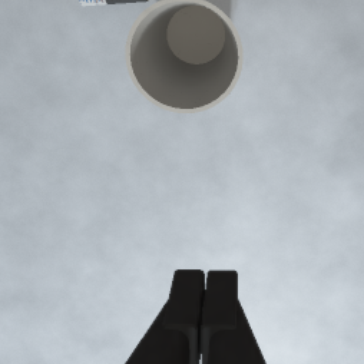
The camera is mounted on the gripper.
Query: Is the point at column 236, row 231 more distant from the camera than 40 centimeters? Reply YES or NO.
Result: YES.
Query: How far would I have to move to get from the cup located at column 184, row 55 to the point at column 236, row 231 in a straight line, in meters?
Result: 0.159 meters.
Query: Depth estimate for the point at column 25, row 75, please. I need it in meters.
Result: 0.489 meters.
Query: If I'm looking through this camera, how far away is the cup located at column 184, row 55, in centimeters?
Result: 46.6 centimeters.
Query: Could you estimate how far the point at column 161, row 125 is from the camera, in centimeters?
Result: 49.3 centimeters.
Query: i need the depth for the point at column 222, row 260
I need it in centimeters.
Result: 53.3 centimeters.
